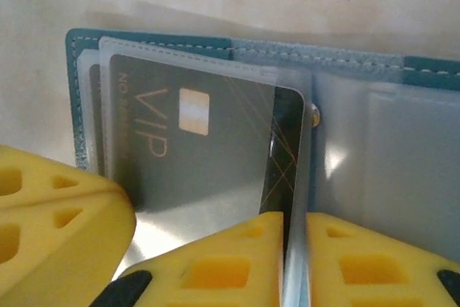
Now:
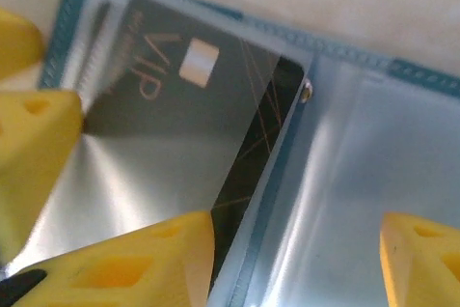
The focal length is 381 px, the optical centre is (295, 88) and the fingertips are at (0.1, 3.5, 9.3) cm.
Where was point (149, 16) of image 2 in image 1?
[134, 76]
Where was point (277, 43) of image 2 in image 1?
[267, 73]
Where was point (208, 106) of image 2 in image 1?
[218, 153]
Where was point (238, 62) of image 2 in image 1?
[232, 103]
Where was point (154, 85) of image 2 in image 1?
[161, 143]
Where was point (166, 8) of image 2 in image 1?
[145, 63]
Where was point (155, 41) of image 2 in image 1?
[147, 99]
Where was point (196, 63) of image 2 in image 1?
[191, 112]
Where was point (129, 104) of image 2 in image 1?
[147, 166]
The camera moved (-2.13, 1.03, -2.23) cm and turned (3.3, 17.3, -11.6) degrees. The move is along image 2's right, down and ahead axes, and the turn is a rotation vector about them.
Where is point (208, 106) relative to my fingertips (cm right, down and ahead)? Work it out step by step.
Match in image 1: (218, 153)
Lens distortion: small
Without the rotation = (218, 153) rotated by (-3.3, -17.3, 11.6) degrees = (69, 153)
Shift in x = 69 - 208 = -139 px
Pixels from centre = 69 - 295 = -226 px
Depth = (focal length * move right - pixels from centre * move ahead) / shift = (381 * (-2.13) - (-226) * (-2.23)) / (-139) = (-811.53 - 503.98) / (-139) = -1315.51 / (-139) = 9.5 cm
Right of the camera = (x - centre x) * depth / focal length = (208 - 295) * 9.5 / 381 = -2.2 cm
Down from the camera = (y - centre y) * depth / focal length = (106 - 88) * 9.5 / 381 = 0.4 cm
Offset = (right, down, depth) - fingertips = (-2.2, 0.4, 9.5) - (0.1, 3.5, 9.3) = (-2.3, -3.1, 0.2) cm
Between the fingers? no
